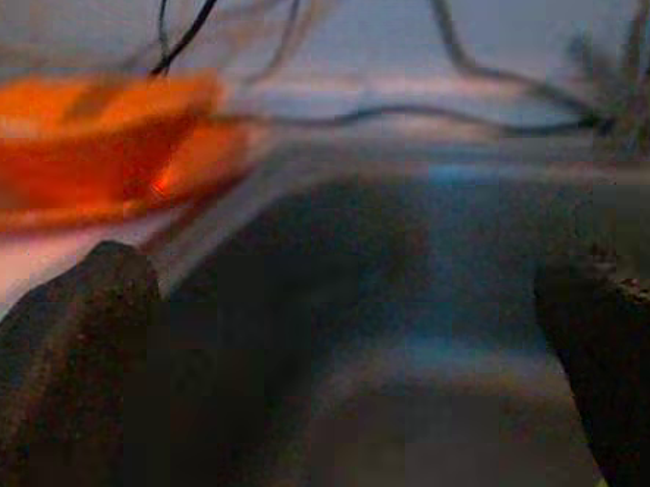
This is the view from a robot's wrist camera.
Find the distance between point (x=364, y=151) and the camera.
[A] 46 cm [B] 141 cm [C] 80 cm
[A]
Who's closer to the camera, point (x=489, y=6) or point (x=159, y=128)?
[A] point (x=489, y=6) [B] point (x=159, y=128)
[B]
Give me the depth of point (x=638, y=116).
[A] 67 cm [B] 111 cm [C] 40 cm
[C]
